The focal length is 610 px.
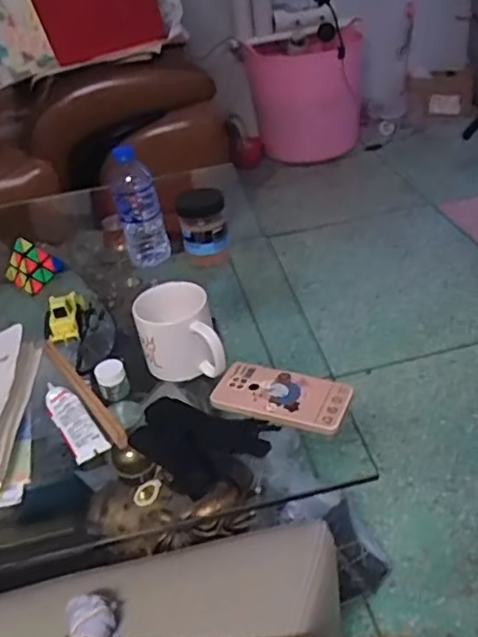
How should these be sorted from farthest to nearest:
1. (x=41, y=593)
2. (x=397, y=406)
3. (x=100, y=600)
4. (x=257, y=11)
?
(x=257, y=11)
(x=397, y=406)
(x=41, y=593)
(x=100, y=600)

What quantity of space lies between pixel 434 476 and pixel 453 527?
11.6 centimetres

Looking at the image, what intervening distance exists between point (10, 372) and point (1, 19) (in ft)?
4.866

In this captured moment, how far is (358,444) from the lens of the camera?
3.851 feet

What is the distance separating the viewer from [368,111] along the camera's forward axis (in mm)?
2675

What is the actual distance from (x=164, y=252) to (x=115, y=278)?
0.235 m

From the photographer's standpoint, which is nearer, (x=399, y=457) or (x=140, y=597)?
(x=140, y=597)

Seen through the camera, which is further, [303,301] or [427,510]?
[303,301]

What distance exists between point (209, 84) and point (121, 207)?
740 mm

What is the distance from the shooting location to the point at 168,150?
6.107 ft

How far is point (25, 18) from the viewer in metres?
1.771

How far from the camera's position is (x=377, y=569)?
0.904m

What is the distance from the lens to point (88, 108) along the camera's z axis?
5.642 ft

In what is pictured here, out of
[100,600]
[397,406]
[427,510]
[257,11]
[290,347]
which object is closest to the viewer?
[100,600]

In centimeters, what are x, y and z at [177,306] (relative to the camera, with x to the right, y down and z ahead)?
(-7.7, -1.5, 76.6)

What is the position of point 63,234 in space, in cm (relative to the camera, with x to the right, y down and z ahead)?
(-65.2, -31.2, 229.8)

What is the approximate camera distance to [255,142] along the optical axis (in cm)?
257.7

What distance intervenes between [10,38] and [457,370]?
1602 millimetres

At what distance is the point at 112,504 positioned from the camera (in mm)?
804

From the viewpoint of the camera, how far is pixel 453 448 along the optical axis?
115.0 centimetres

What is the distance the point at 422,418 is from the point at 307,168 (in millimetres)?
1542

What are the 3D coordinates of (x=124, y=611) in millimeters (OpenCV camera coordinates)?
(-108, 276, 581)

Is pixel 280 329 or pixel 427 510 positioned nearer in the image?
pixel 427 510
